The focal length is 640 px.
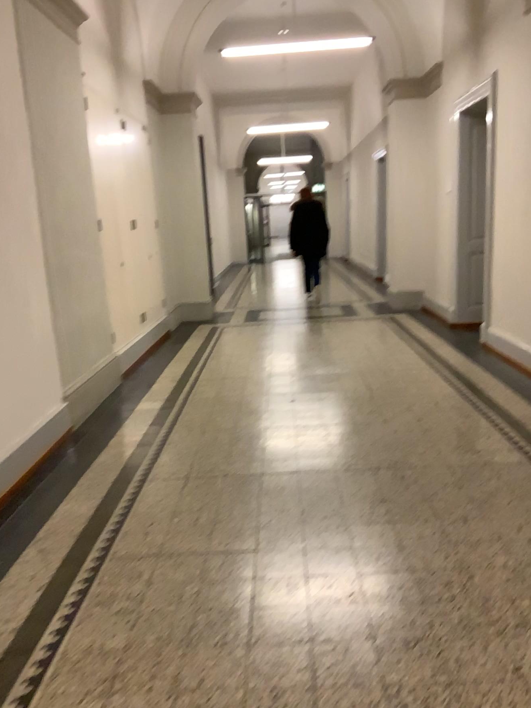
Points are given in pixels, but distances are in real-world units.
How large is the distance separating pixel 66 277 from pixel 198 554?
2.59m

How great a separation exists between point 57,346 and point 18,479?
131cm

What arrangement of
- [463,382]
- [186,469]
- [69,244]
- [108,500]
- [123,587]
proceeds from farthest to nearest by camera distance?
[463,382], [69,244], [186,469], [108,500], [123,587]

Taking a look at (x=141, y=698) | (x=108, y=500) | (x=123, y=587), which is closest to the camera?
(x=141, y=698)

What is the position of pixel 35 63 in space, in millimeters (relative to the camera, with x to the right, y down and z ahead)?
(-1432, -1809, 4005)

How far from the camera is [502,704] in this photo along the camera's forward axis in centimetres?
174

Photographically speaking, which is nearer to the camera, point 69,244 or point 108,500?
point 108,500

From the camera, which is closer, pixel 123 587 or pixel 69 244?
pixel 123 587

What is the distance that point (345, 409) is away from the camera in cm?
444

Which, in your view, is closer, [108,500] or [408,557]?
[408,557]

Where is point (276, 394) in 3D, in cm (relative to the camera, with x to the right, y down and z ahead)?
(9, 31, 488)

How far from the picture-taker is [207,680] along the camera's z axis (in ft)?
6.21

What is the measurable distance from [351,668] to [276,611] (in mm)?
374

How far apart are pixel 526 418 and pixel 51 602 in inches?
117

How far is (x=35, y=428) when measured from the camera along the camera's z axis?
3787 millimetres

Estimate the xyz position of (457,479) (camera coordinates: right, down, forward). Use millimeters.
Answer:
(961, 627, 3203)

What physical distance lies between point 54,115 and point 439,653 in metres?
3.90

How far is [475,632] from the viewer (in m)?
2.04

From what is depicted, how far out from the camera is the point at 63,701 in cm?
184

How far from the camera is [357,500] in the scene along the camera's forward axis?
303cm

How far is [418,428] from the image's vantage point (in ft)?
13.0

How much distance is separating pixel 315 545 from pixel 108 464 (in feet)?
5.03

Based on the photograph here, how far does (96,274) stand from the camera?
4984 mm
